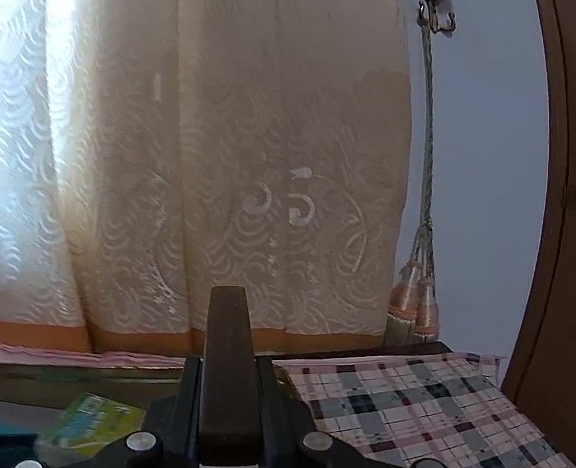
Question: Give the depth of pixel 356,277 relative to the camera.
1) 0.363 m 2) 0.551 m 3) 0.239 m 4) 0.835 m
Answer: 1

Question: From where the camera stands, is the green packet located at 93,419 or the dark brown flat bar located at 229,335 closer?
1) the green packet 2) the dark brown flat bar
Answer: 2

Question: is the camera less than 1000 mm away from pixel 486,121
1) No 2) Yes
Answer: 2

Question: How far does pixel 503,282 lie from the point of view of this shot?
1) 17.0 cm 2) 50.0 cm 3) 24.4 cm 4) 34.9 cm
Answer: 2

